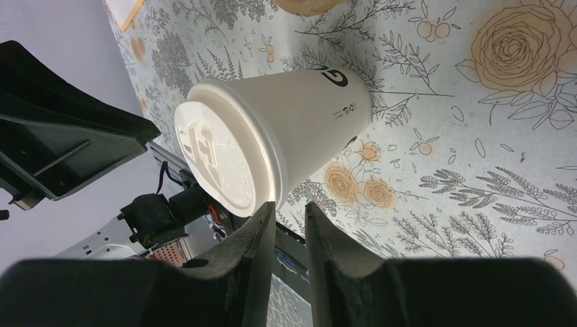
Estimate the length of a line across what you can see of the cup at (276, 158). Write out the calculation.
True size ≈ 7.9 cm
Endpoints: (270, 75), (280, 205)
Apparent size = √((280 - 270)² + (205 - 75)²) = 130 px
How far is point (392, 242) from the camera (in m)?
0.27
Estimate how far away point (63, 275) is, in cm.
3.2
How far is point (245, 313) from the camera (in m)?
0.06
